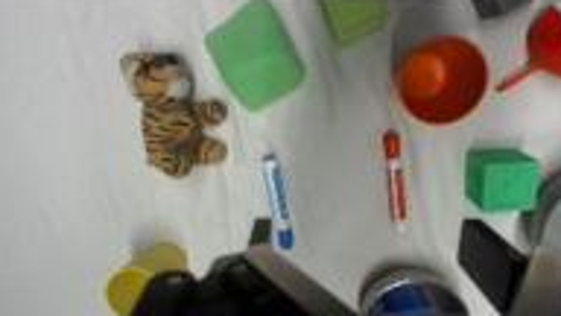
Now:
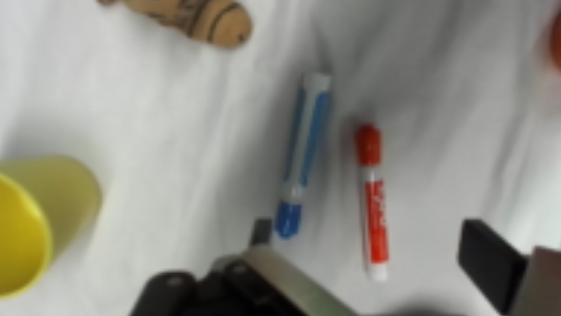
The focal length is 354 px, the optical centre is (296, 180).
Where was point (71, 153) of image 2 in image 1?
[163, 239]
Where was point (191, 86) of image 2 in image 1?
[208, 186]
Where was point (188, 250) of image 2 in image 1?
hidden
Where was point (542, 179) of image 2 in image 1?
[433, 166]
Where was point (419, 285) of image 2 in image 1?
[382, 252]
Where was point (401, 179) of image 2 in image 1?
[343, 195]
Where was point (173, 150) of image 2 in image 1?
[212, 221]
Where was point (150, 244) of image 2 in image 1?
hidden
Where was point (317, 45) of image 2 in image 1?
[263, 142]
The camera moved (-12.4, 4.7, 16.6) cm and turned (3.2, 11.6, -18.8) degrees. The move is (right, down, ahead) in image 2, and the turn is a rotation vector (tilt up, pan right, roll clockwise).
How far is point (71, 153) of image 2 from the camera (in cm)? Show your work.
Same point in image 1: (163, 239)
Lens distortion: small
With the camera's turn undone = (163, 239) rotated by (-3.2, -11.6, 18.8) degrees = (55, 203)
Disparity in y = 203 - 153 = 50 px
Pixels from centre = 203 - 180 = 23 px
Depth = (focal length * move down - pixels from centre * move ahead) / disparity = (354 * 4.7 - 23 * 16.6) / 50 = (1663.8 - 381.8) / 50 = 1282 / 50 = 25.6 cm
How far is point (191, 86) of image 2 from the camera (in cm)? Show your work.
Same point in image 1: (208, 186)
Lens distortion: small
With the camera's turn undone = (208, 186) rotated by (-3.2, -11.6, 18.8) degrees = (128, 164)
Disparity in y = 164 - 86 = 78 px
Pixels from centre = 164 - 180 = -16 px
Depth = (focal length * move down - pixels from centre * move ahead) / disparity = (354 * 4.7 - (-16) * 16.6) / 78 = (1663.8 - (-265.6)) / 78 = 1929.4 / 78 = 24.7 cm
